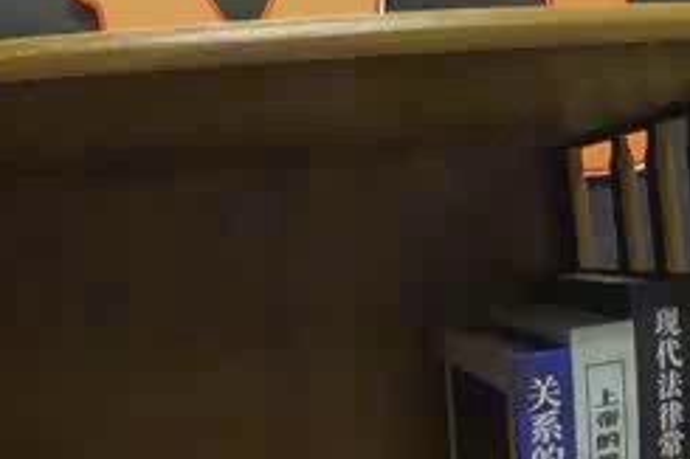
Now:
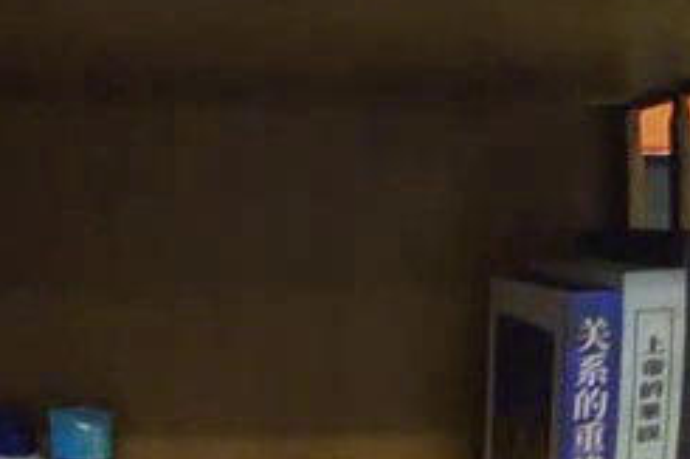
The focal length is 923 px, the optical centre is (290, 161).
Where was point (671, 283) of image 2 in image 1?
[619, 335]
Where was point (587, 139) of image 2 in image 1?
[531, 179]
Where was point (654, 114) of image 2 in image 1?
[595, 149]
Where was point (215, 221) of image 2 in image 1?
[164, 291]
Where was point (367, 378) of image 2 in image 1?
[331, 435]
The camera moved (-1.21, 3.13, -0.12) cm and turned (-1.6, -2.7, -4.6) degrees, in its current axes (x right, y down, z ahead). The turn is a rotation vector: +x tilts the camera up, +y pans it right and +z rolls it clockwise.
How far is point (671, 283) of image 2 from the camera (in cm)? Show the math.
In image 1: (619, 335)
Lens distortion: too large to triangulate
Depth ≈ 43.1 cm
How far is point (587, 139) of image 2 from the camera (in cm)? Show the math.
In image 1: (531, 179)
Lens distortion: too large to triangulate
Depth ≈ 64.9 cm
